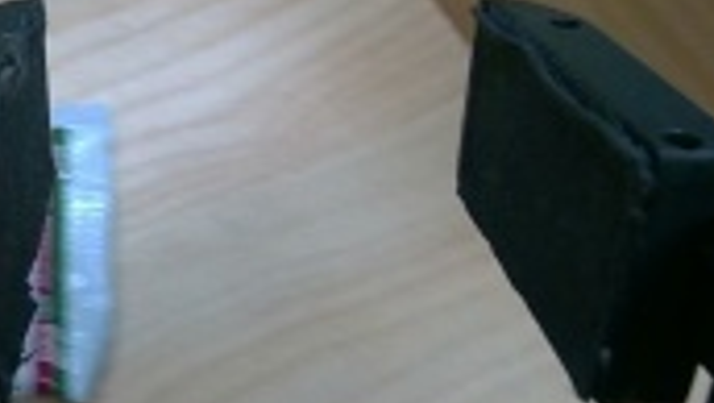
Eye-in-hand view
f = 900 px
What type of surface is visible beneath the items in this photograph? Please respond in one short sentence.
The surface is pale, with a visible wood grain.
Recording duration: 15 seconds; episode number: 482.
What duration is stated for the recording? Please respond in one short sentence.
The stated recording duration is 15 seconds.
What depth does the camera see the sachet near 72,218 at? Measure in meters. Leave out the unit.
0.179
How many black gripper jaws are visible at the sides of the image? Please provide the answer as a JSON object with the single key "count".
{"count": 2}
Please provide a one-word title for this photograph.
Gripper
